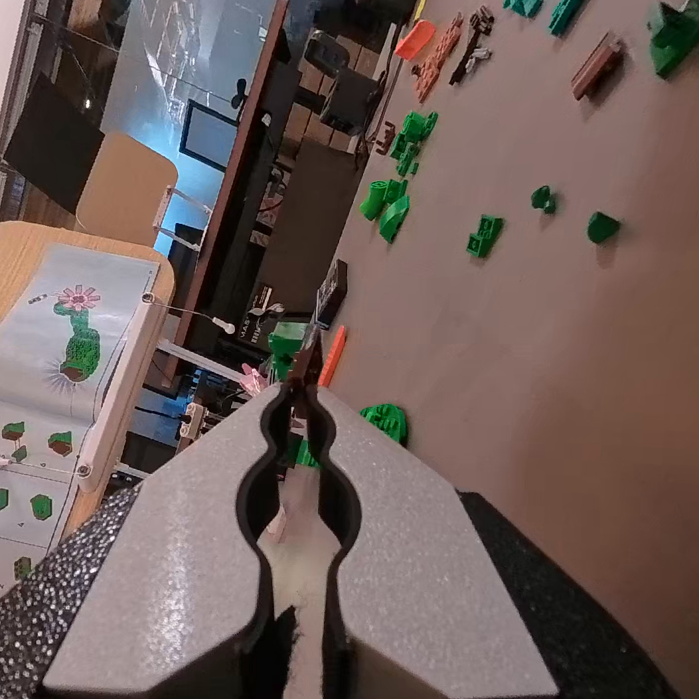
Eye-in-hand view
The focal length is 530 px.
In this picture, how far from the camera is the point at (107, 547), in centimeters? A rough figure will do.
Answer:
8 cm
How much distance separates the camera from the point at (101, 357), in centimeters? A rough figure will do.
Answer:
51 cm
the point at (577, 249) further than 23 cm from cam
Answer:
nope
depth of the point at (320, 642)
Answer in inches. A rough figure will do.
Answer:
10 in
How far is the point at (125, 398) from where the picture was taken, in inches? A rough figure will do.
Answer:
20 in
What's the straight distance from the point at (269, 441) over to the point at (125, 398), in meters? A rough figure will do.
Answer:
0.45 m
